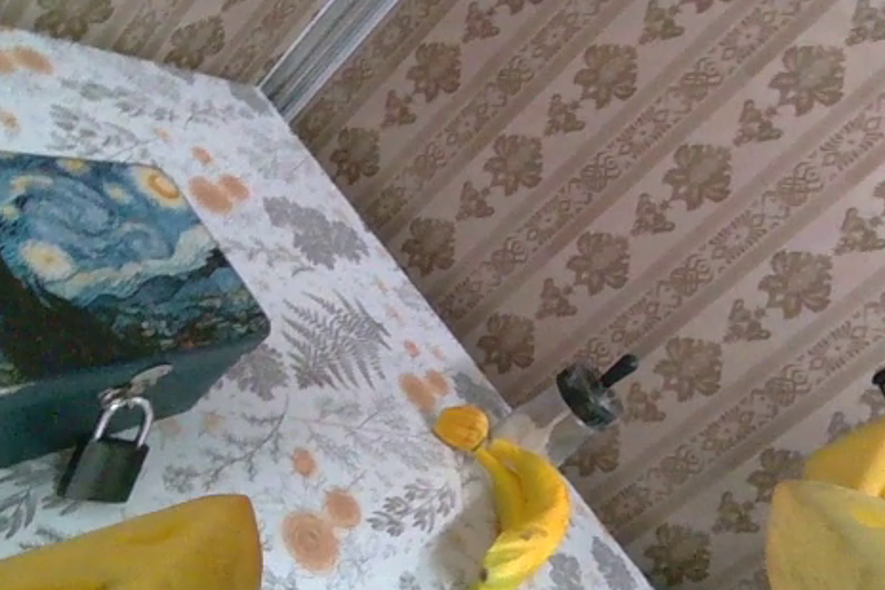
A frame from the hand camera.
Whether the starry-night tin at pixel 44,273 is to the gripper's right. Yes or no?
no

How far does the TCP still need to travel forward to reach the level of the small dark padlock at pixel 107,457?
around 195mm

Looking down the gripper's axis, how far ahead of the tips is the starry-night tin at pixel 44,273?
around 216mm

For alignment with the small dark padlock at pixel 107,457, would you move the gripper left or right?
left

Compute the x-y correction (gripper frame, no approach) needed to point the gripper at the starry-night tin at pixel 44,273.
201mm to the left and 77mm down

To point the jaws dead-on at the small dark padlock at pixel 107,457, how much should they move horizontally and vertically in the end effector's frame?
183mm to the left and 161mm down

